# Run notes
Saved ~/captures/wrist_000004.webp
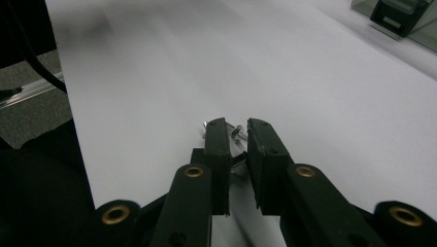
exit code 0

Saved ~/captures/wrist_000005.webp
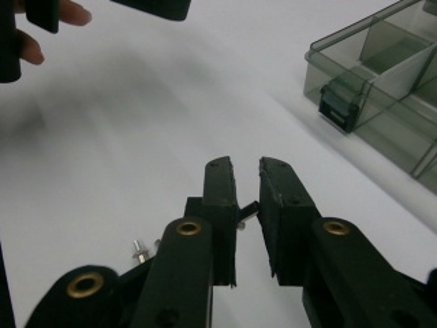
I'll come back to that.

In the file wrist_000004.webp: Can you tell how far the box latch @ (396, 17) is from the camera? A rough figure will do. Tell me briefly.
150 millimetres.
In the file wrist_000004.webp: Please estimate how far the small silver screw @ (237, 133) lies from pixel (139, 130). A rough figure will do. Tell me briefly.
roughly 62 millimetres
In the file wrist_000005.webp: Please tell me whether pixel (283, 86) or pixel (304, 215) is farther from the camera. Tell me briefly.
Pixel (283, 86).
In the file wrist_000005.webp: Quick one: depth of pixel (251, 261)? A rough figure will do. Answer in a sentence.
I'd say 156 millimetres.
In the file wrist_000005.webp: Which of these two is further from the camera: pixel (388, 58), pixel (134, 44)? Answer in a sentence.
Pixel (134, 44) is further.
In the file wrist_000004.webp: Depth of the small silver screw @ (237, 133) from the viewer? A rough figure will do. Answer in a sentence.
The small silver screw @ (237, 133) sits about 109 millimetres away.
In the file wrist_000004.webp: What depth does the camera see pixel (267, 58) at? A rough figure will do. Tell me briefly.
About 158 millimetres.
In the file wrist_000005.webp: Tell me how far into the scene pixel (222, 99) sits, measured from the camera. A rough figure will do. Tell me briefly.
232 millimetres.
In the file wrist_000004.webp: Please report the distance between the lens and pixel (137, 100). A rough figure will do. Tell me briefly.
Roughly 147 millimetres from the viewpoint.
